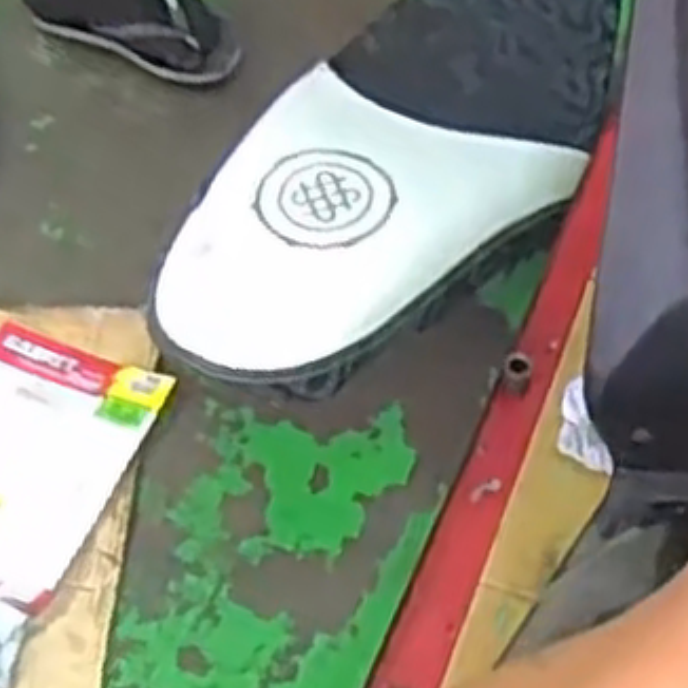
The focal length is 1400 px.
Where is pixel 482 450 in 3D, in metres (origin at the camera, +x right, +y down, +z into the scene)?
(0.117, 0.090, 1.181)

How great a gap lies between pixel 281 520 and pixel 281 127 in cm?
36.7

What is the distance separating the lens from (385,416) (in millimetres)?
1366

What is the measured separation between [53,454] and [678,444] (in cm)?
70.4

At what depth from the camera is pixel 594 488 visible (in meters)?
1.15

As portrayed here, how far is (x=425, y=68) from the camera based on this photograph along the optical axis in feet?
4.50

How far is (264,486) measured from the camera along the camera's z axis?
1354 mm

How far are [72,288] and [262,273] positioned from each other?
48.9 cm

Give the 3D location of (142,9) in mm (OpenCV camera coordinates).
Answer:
(-222, -372, 1640)

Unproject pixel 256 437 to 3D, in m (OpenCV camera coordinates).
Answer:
(-0.084, 0.092, 1.376)

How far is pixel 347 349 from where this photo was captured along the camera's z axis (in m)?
1.12

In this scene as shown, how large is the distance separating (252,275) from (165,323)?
83mm

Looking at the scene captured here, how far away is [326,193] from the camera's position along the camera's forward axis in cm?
119.6

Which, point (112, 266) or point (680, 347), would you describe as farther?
point (112, 266)

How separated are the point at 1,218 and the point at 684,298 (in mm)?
968

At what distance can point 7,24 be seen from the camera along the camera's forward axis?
1.70 meters

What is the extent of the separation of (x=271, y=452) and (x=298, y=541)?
0.313 feet

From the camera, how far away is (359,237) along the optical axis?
1.17 metres

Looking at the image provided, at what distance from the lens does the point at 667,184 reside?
79.7 centimetres
